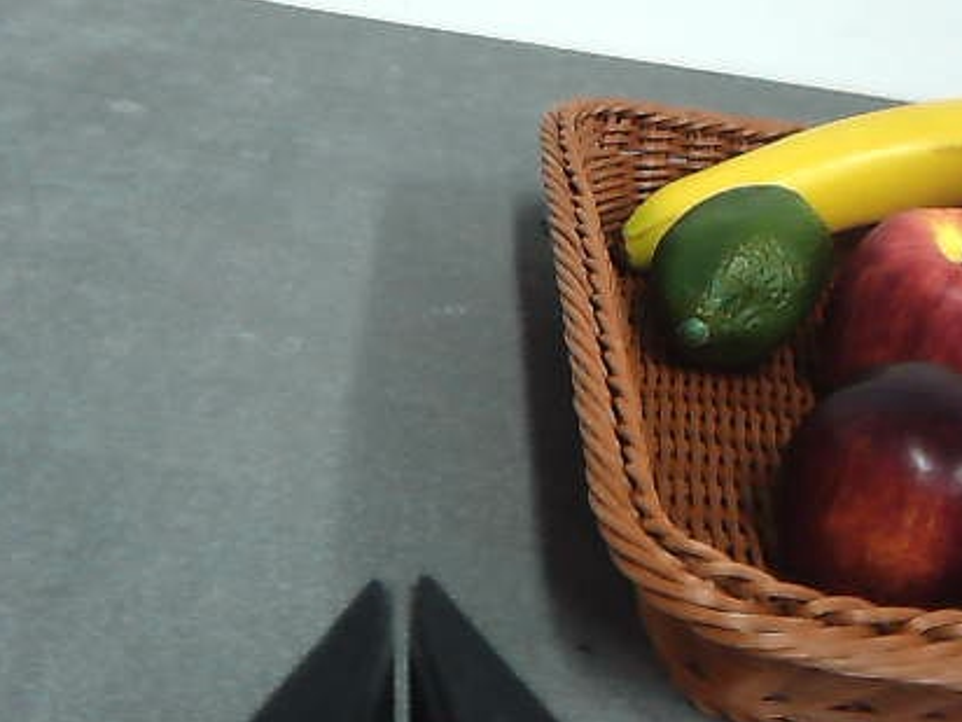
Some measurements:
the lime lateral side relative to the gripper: right
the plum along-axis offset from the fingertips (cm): 12.4
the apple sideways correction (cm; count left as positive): -16.3
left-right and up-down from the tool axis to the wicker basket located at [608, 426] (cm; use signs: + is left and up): (-4.8, -3.3)
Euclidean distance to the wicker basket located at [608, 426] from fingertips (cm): 13.8
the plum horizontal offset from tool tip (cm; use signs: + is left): -12.0
